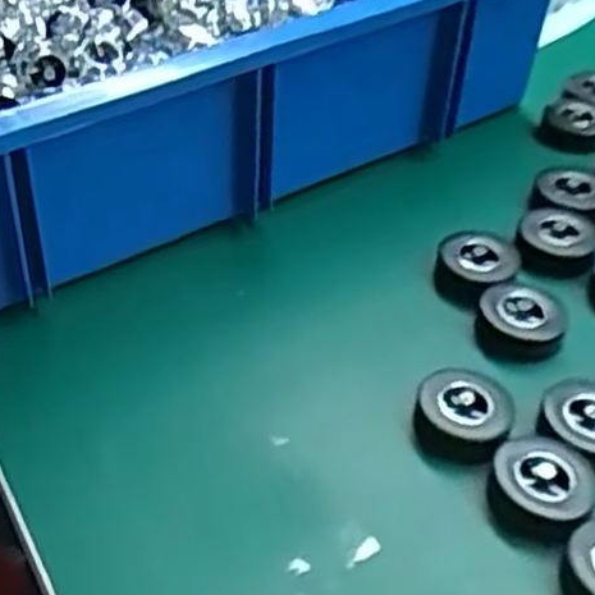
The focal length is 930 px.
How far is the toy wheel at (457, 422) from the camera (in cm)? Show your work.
Opposite edges: (413, 416), (514, 416)
Actual size ≈ 4.1 cm
Apparent size = 514 − 413 = 101 px
Distance from the camera = focal length × actual size ÷ apparent size = 930 × 4.1 ÷ 101 = 37.8 cm
